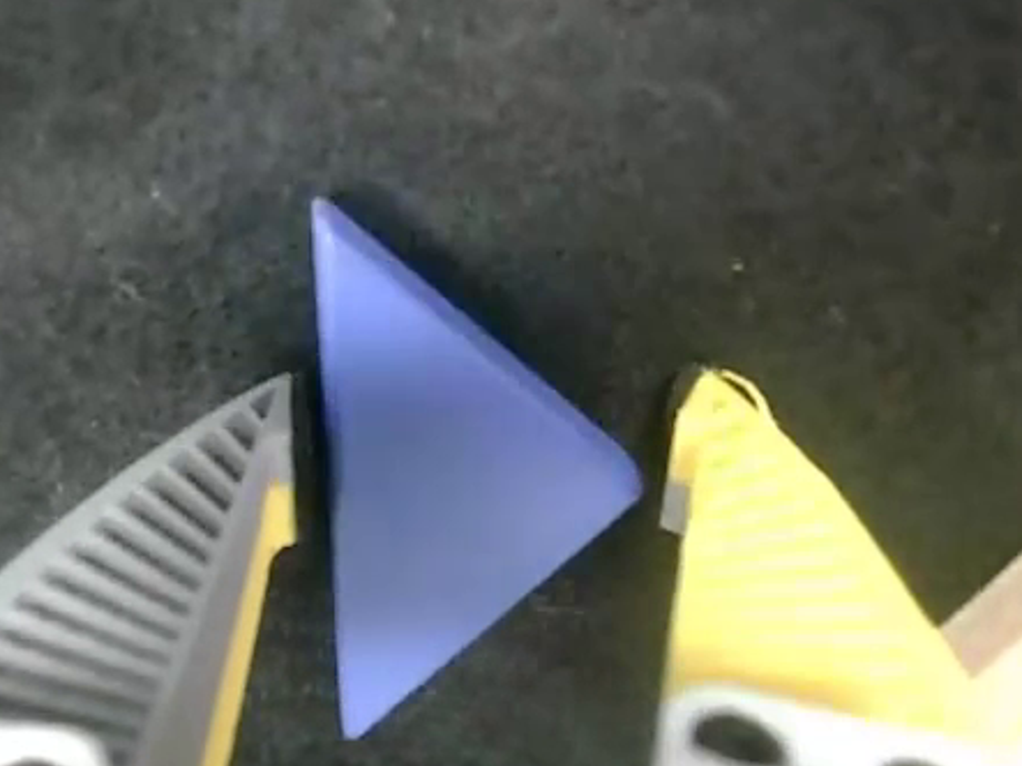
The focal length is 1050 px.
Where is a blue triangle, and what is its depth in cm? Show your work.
Location: (474, 481)
Edges: (333, 469), (623, 452)
Apparent size = √((623 − 333)² + (469 − 452)²) = 290 px
Physical size ≈ 3.0 cm
Distance = focal length × physical size / apparent size = 1050 × 3.0 / 290 = 10.9 cm
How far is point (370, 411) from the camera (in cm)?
10.7
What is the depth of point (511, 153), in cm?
10.4
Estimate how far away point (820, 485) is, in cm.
10.3
